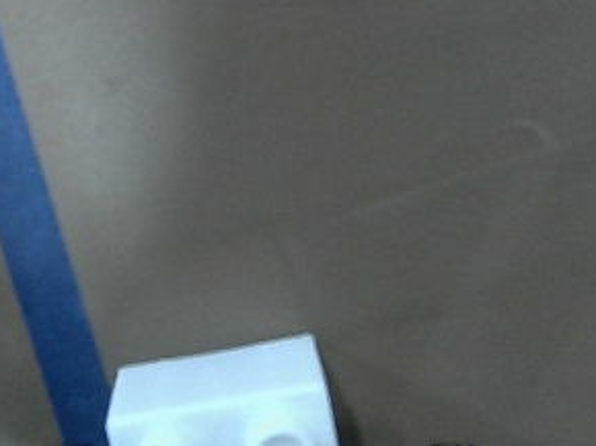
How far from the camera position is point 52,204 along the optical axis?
15.5cm

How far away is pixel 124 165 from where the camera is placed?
154 millimetres

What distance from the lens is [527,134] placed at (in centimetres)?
15.9

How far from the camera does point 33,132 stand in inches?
5.96

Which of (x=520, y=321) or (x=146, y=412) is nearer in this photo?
(x=146, y=412)

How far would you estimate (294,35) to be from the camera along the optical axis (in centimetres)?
15.1

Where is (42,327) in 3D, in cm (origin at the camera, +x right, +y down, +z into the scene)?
(-4.3, 1.8, 16.0)

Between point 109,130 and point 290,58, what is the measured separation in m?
0.032

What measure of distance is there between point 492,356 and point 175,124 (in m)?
0.067

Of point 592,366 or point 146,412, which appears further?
point 592,366

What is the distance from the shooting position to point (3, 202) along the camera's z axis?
0.154 metres

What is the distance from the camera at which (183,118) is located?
15.3 centimetres

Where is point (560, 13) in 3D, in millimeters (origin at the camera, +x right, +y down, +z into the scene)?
(41, -33, 154)

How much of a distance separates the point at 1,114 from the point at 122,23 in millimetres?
25

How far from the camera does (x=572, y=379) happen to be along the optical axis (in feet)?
0.560

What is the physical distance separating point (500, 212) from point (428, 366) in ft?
0.095

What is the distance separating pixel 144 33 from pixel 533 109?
2.51 inches

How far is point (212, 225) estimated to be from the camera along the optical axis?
0.158 meters

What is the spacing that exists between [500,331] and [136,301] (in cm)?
6.2

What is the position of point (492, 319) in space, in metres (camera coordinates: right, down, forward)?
(0.032, 0.016, 0.167)
